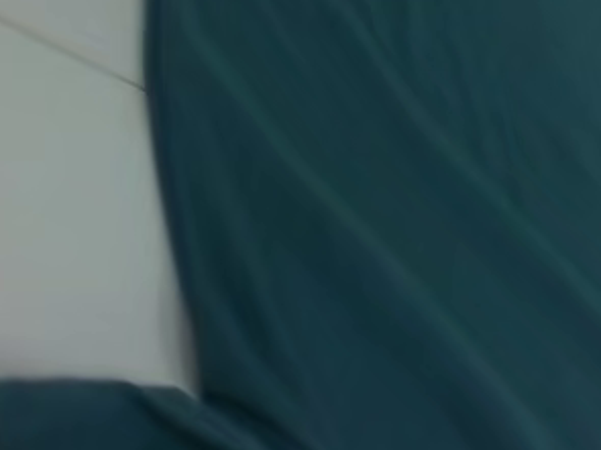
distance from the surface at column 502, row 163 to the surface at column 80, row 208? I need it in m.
about 0.226 m
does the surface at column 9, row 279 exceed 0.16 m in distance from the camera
yes
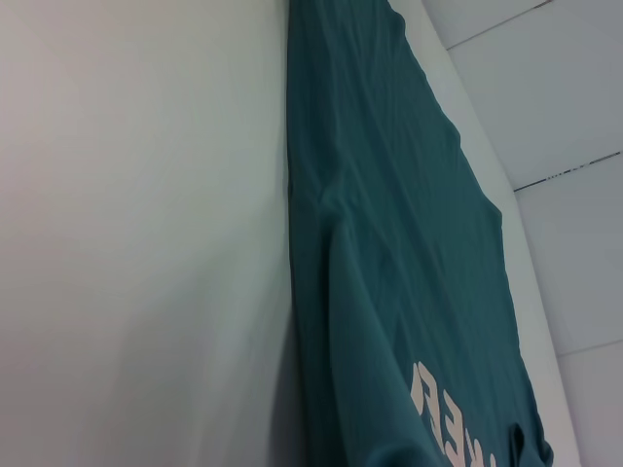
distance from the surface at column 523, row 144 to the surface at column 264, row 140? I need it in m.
about 0.989 m
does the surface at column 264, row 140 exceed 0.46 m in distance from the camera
no
